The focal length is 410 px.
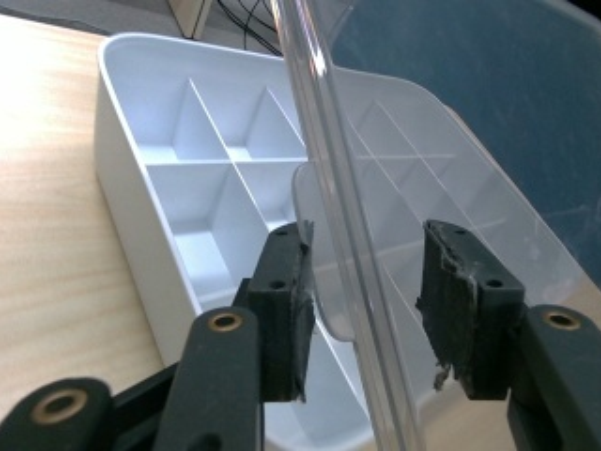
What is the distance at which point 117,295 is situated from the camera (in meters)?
0.224

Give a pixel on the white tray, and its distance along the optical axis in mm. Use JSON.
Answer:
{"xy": [190, 170], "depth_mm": 228}

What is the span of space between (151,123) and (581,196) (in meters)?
0.272

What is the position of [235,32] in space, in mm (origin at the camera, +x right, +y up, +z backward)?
(-232, 699, -1500)

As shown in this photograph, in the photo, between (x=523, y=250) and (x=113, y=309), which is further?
(x=113, y=309)

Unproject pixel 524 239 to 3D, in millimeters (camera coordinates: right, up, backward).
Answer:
(111, -7, -192)

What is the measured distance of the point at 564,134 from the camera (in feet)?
0.705

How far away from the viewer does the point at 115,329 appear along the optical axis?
213 millimetres

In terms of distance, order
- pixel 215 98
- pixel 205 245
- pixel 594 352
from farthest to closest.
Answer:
pixel 215 98 > pixel 205 245 > pixel 594 352

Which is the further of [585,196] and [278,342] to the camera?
[585,196]

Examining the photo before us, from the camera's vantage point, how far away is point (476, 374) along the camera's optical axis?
74mm

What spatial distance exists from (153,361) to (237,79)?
188 millimetres

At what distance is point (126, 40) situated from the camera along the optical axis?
231 mm

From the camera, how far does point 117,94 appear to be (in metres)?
0.255

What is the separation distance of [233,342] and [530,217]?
0.611 feet

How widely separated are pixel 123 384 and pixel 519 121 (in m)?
0.232

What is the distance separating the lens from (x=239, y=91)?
0.294 metres

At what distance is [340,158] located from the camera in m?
0.091
